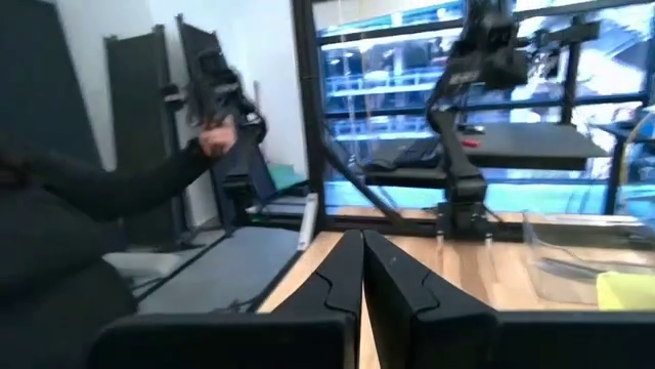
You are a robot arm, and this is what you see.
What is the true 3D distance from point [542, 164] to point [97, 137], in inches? 125.1
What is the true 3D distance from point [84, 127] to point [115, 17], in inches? 36.4
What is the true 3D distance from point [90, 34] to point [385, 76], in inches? 104.0
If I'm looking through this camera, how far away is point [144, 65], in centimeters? 263.3
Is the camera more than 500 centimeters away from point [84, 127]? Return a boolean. false
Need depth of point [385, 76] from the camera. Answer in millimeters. 3503
